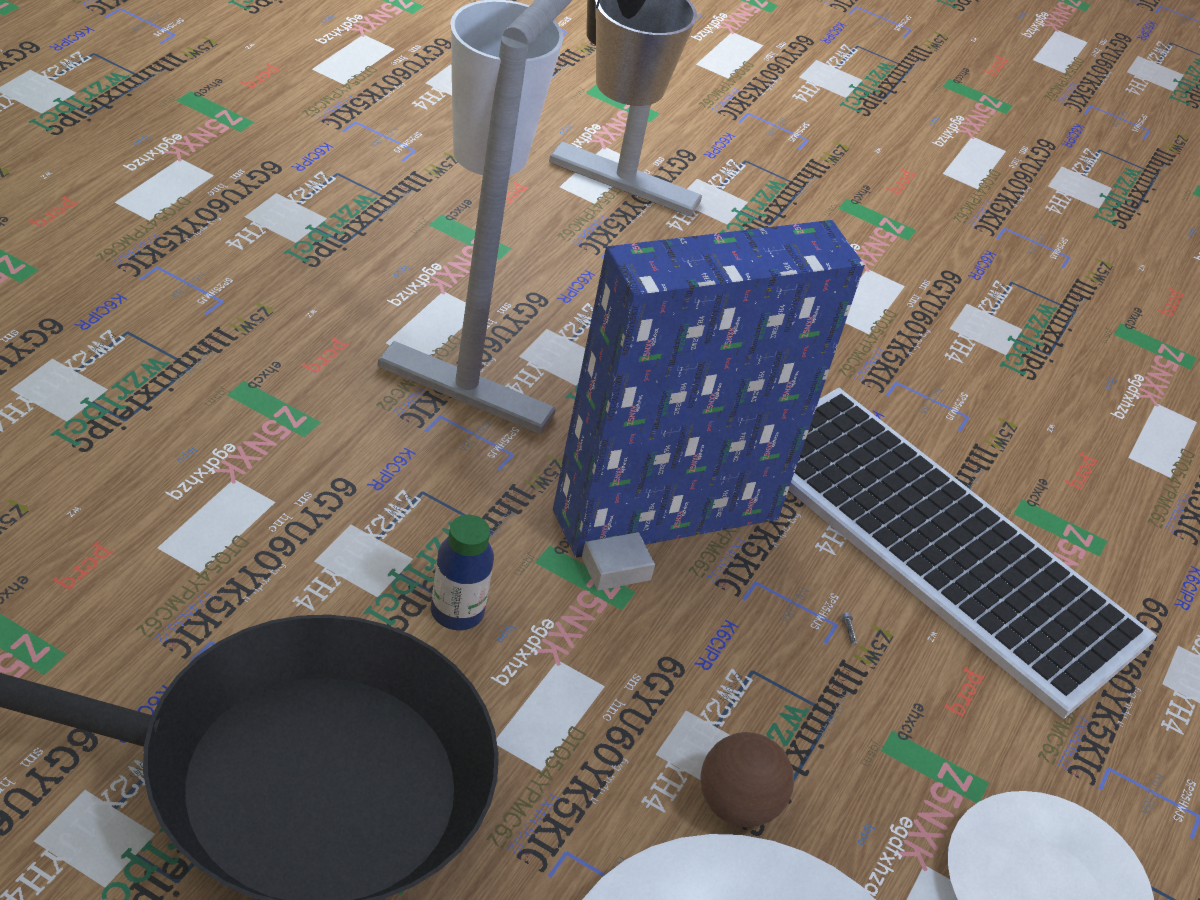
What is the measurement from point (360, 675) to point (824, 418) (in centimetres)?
50.5

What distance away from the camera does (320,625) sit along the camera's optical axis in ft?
4.10

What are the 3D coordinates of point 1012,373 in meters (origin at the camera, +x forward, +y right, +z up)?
(1.648, 0.398, 0.074)

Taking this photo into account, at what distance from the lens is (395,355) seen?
1.51 meters

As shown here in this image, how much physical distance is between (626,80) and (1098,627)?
1.977 feet

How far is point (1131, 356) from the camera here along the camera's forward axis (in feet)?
5.57

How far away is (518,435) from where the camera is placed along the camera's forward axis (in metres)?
1.48

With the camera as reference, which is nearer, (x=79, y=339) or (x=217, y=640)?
(x=217, y=640)

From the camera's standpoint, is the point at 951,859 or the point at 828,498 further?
the point at 828,498

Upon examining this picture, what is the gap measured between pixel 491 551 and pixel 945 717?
14.89 inches

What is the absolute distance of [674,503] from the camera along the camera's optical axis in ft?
4.55

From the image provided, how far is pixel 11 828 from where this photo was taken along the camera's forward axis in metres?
1.14

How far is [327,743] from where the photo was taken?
1.22 meters

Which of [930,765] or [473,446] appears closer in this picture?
[930,765]

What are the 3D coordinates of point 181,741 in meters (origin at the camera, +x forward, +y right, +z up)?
(1.188, -0.291, -0.203)

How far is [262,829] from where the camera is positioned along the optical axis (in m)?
1.17

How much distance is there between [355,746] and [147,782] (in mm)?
156
